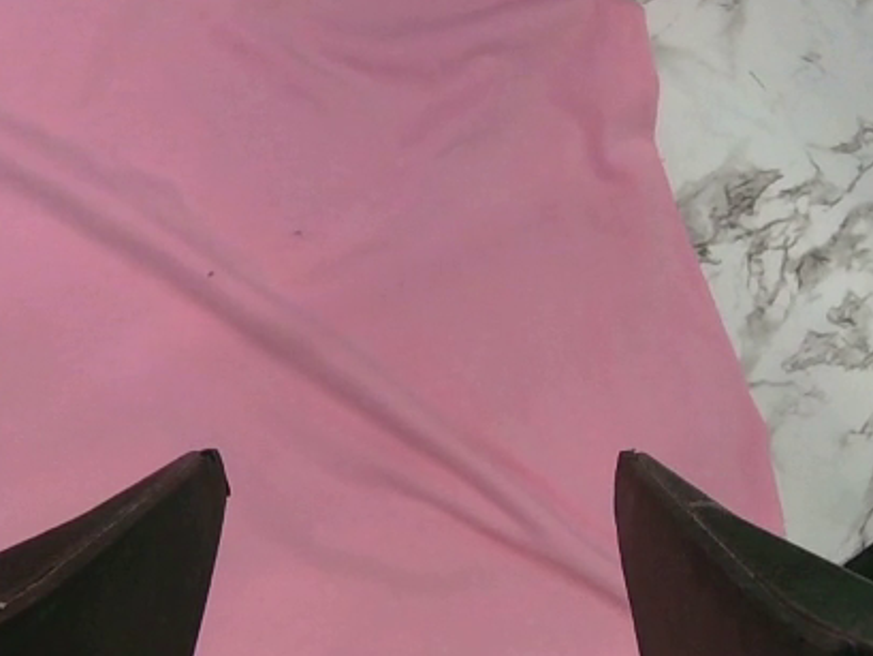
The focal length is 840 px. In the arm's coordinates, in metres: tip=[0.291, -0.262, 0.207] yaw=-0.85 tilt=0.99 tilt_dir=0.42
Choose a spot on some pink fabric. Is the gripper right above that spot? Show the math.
Pink fabric: pixel (240, 148)
Spot straight below the gripper: (237, 438)
Error right in the picture ≈ -0.001 m
Error up in the picture ≈ 0.111 m
Picture right, in the arm's axes = (cos(yaw), sin(yaw)) = (cos(-0.85), sin(-0.85)) = (0.660, -0.751)
Picture up, in the arm's axes = (-sin(yaw), cos(yaw)) = (0.751, 0.660)
Move = error right * picture right + error up * picture up = -0.001 * (0.660, -0.751) + 0.111 * (0.751, 0.660) = (0.083, 0.074) m
Target = tip + move = (0.291, -0.262) + (0.083, 0.074) = (0.374, -0.188) m
Length of the move = sqrt(0.083^2 + 0.074^2) = 0.111 m
Lined up (within 0.02 m)? 0.111 >= 0.02, so no
